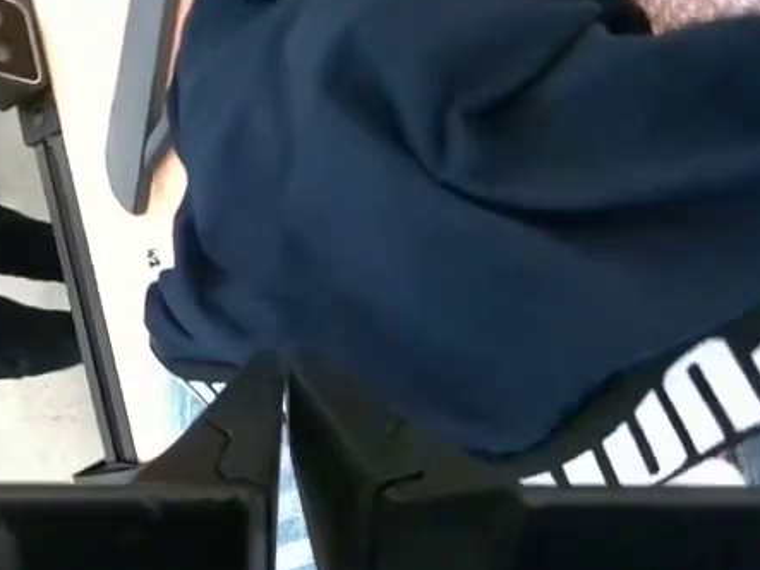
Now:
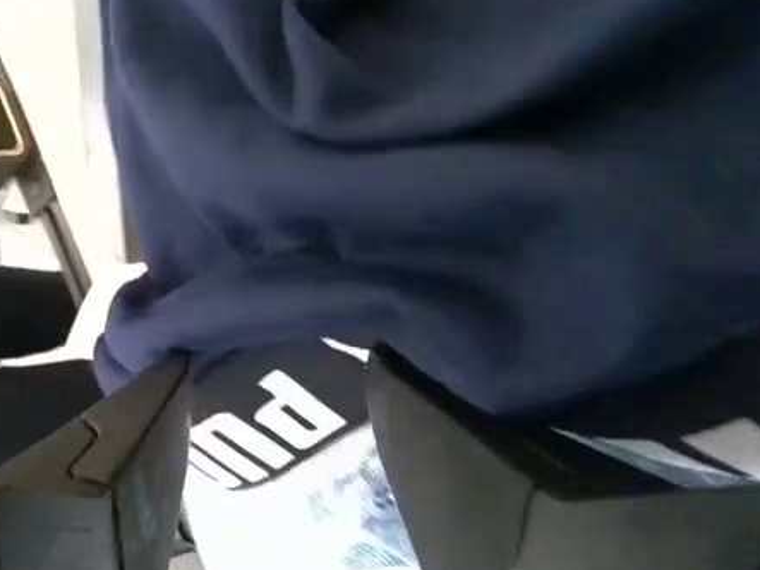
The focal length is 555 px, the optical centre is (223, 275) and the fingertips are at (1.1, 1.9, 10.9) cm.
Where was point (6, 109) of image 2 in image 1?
[30, 37]
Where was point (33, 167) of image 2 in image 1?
[41, 100]
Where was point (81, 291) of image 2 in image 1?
[67, 235]
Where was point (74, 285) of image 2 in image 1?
[59, 226]
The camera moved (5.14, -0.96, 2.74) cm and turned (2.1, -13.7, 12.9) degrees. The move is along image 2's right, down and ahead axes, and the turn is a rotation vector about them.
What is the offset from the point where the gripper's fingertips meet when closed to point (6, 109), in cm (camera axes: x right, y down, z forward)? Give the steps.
Match in image 1: (30, 37)
Lens distortion: small
Corrected for the turn = (30, 37) rotated by (-2.1, 13.7, -12.9) degrees = (129, 105)
Shift in x = 129 - 6 = 123 px
Pixels from centre = 129 - 223 = -94 px
Depth = (focal length × move right - pixels from centre × move ahead) / shift = (555 × 5.14 - (-94) × 2.74) / 123 = (2852.7 - (-257.56)) / 123 = 3110.26 / 123 = 25.3 cm
Right of the camera = (x - centre x) × depth / focal length = (6 - 223) × 25.3 / 555 = -9.9 cm
Down from the camera = (y - centre y) × depth / focal length = (109 - 275) × 25.3 / 555 = -7.6 cm
From the fingertips = (right, down, depth) - fingertips = (-9.9, -7.6, 25.3) - (1.1, 1.9, 10.9) = (-11.0, -9.5, 14.4) cm
Between the fingers? no
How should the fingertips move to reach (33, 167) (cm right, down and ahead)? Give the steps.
Match in image 1: (41, 100)
Lens distortion: small
Corrected for the turn = (41, 100) rotated by (-2.1, 13.7, -12.9) degrees = (150, 158)
Shift in x = 150 - 33 = 117 px
Pixels from centre = 150 - 223 = -73 px
Depth = (focal length × move right - pixels from centre × move ahead) / shift = (555 × 5.14 - (-73) × 2.74) / 117 = (2852.7 - (-200.02)) / 117 = 3052.72 / 117 = 26.1 cm
Right of the camera = (x - centre x) × depth / focal length = (33 - 223) × 26.1 / 555 = -8.9 cm
Down from the camera = (y - centre y) × depth / focal length = (167 - 275) × 26.1 / 555 = -5.1 cm
From the fingertips = (right, down, depth) - fingertips = (-8.9, -5.1, 26.1) - (1.1, 1.9, 10.9) = (-10.0, -7.0, 15.2) cm
Between the fingers? no
